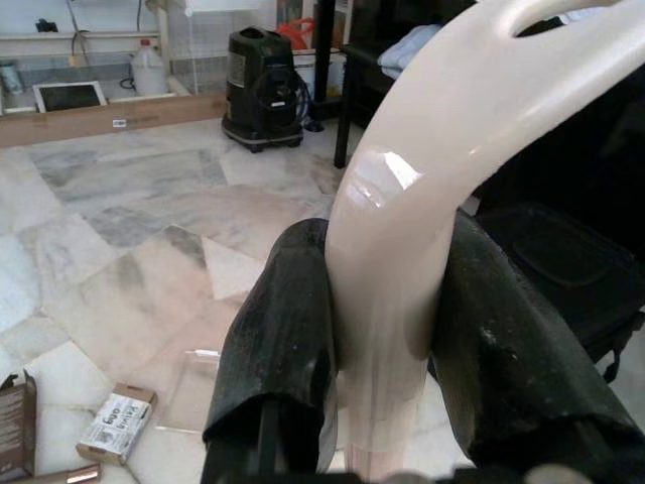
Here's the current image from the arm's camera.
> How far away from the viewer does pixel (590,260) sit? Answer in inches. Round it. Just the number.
36
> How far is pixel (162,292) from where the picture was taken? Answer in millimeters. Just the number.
1011
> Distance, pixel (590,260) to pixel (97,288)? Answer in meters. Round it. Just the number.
1.15
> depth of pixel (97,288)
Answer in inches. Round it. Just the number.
39
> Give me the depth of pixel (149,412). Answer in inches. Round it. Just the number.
30
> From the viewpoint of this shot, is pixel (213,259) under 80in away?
Yep.
